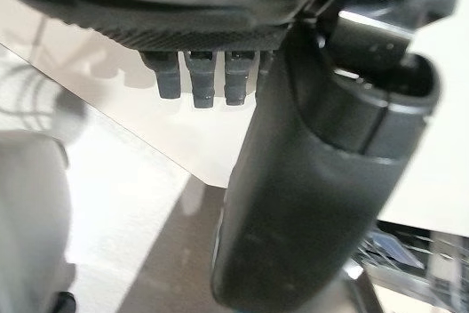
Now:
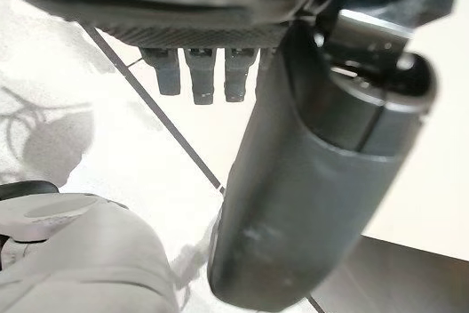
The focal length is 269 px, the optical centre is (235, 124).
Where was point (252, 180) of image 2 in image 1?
on the gripper
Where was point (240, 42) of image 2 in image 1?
on the gripper
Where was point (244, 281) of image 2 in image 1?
on the gripper
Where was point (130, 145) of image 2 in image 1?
[76, 146]
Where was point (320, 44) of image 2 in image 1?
on the gripper
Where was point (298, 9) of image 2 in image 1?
on the gripper
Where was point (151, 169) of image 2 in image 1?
[107, 166]
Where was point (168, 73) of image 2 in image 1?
on the gripper
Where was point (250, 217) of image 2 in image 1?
on the gripper
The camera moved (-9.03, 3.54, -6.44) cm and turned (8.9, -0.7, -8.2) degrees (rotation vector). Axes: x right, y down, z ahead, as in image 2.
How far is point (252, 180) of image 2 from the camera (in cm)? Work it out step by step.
In image 1: it moves with the camera, so can't triangulate
Depth ≈ 6.3 cm
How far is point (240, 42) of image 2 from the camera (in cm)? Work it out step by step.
In image 1: it moves with the camera, so can't triangulate
Depth ≈ 8.0 cm
